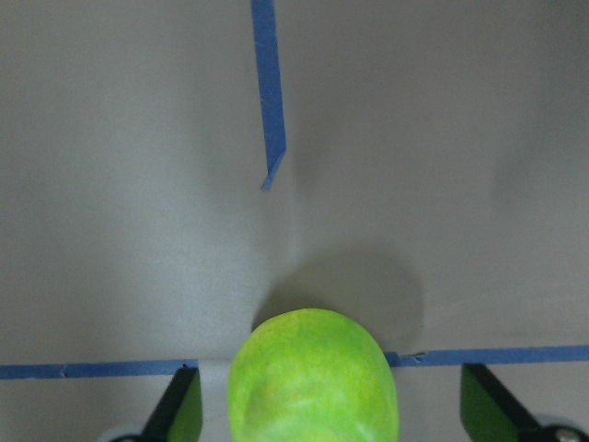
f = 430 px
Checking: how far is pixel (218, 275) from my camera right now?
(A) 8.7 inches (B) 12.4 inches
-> A
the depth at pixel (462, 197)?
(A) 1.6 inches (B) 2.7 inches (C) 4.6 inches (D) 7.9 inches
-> D
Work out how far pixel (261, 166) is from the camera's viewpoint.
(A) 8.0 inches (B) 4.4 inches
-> A
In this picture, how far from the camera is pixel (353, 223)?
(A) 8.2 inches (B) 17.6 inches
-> A
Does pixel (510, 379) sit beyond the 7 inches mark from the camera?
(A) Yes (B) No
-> A
